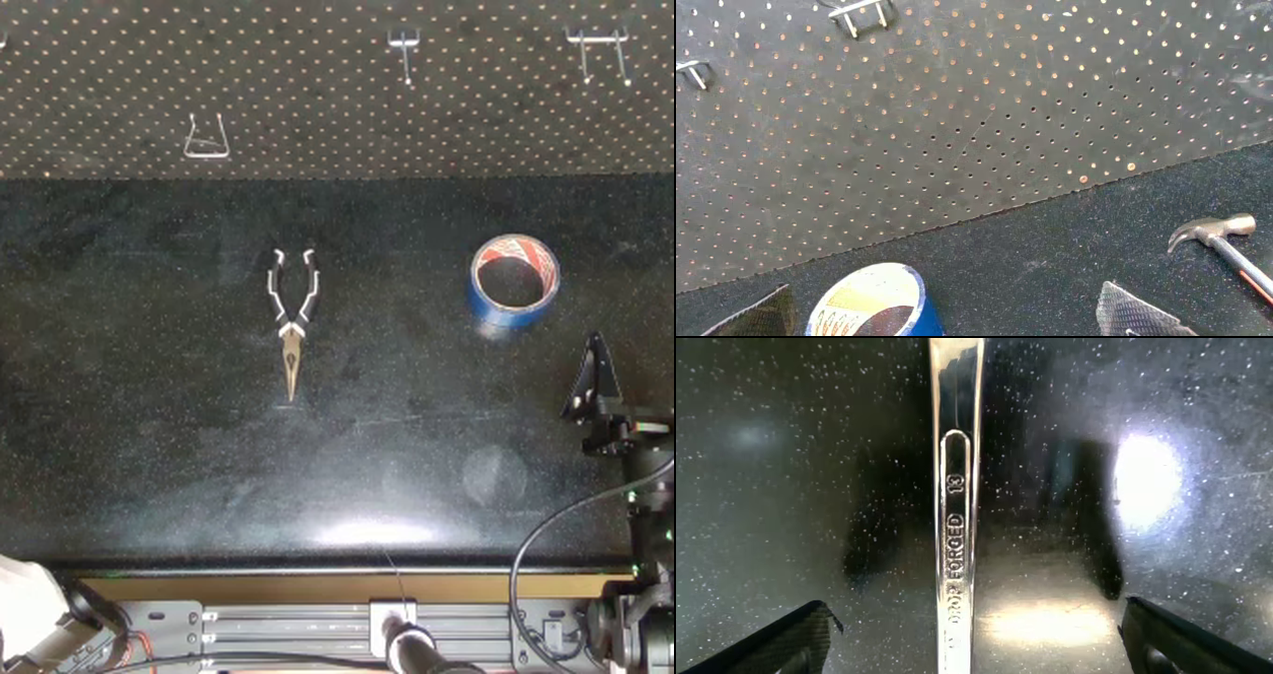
Q1. What's the move from fingertips to the blue tape roll @ 873,327, per gripper axis?
[1] 7 centimeters right, 17 centimeters up and 12 centimeters forward
[2] 7 centimeters left, 17 centimeters down and 12 centimeters forward
[3] 7 centimeters right, 17 centimeters down and 12 centimeters forward
[4] 7 centimeters left, 17 centimeters up and 12 centimeters forward
A1. 2

Q2. Do you know how far the fingertips are from the hammer @ 1221,230?
[1] 38 centimeters
[2] 26 centimeters
A2. 2

